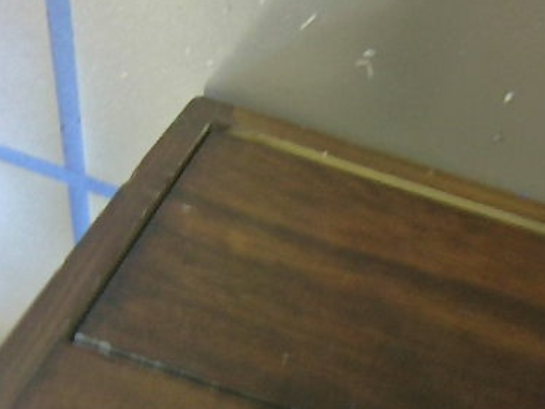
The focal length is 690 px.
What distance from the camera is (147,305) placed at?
20.2 cm

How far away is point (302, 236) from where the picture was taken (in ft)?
0.745

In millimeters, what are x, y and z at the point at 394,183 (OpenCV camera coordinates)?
(45, -8, 249)

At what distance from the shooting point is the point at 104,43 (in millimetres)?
277

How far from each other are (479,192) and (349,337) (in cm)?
8.6

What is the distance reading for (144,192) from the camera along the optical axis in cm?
23.3

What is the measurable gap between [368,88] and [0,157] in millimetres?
189

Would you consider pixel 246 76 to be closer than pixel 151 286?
No

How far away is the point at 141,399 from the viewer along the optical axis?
0.180 metres

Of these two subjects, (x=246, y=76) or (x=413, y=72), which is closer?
(x=413, y=72)

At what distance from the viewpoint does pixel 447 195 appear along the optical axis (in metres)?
0.247

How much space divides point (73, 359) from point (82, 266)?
32mm

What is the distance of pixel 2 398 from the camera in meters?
0.178

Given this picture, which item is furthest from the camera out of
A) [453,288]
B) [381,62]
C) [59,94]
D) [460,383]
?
[59,94]

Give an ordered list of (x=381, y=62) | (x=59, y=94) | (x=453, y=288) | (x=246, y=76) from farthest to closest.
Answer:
1. (x=59, y=94)
2. (x=246, y=76)
3. (x=381, y=62)
4. (x=453, y=288)

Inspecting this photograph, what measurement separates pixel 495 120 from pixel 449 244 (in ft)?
0.154

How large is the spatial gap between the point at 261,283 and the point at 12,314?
0.940ft

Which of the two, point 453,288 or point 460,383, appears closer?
point 460,383

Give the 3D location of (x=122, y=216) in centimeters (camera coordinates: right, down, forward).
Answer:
(-4.7, 0.4, 22.5)

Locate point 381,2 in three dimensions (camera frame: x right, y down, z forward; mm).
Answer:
(35, -65, 225)

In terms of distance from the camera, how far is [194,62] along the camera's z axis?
268 mm

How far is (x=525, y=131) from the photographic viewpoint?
235mm

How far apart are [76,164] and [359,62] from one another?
0.151 metres
